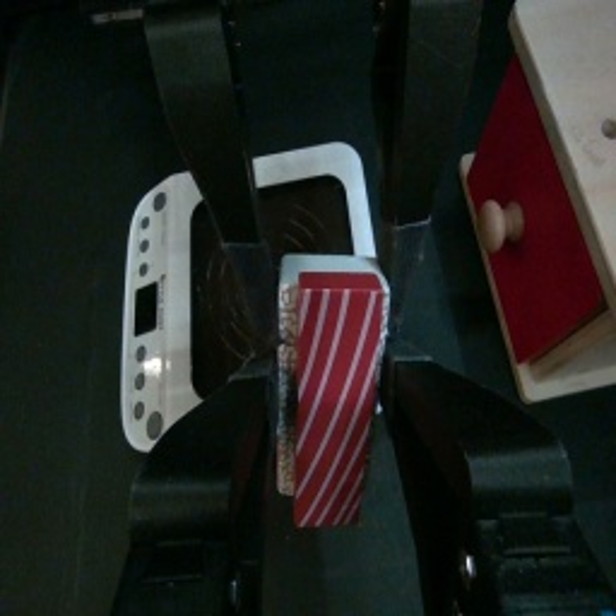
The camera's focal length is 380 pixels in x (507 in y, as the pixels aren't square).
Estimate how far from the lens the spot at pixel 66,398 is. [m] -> 0.268 m
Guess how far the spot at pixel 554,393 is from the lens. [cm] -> 23.5 cm
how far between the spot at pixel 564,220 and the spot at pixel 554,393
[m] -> 0.097 m
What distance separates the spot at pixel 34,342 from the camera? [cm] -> 28.5 cm
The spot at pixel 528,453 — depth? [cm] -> 7.2 cm
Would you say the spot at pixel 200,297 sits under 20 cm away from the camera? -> no
